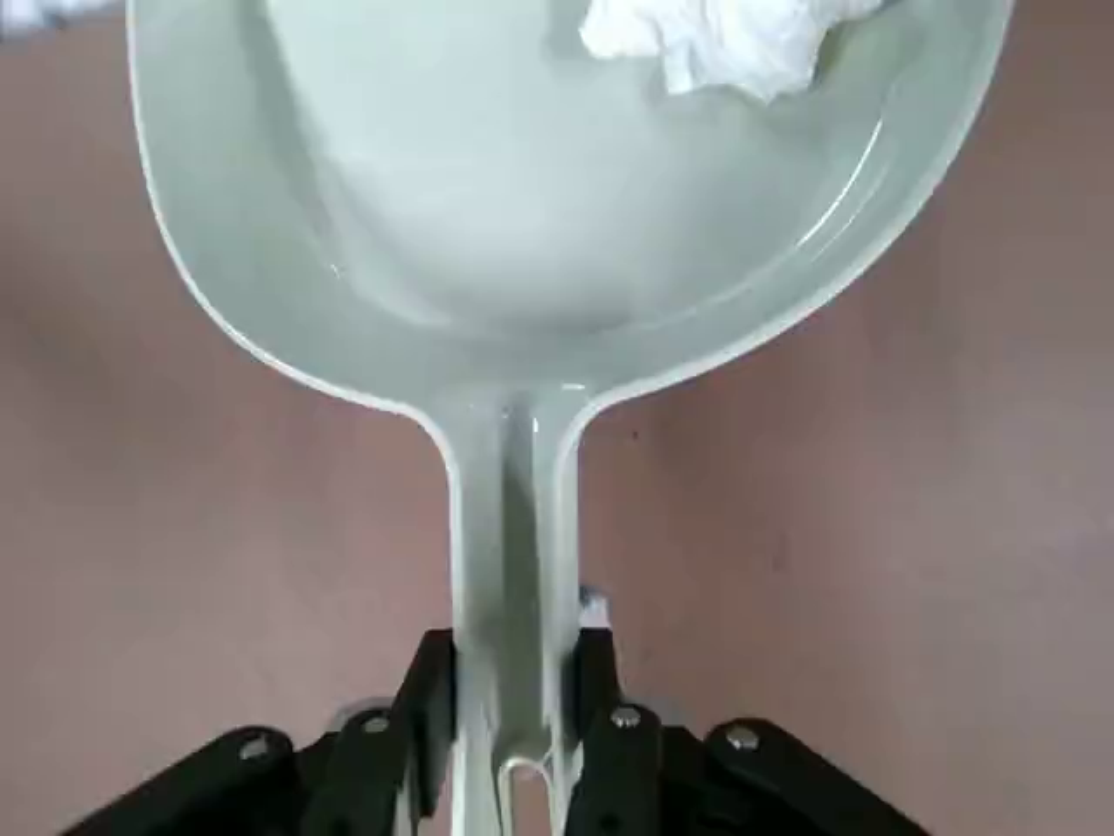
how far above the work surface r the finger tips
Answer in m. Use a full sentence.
The fingertips are 0.211 metres off the work surface.
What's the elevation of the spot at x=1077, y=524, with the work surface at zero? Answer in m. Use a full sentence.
Measured up from the work surface, the spot at x=1077, y=524 is at 0.000 metres.
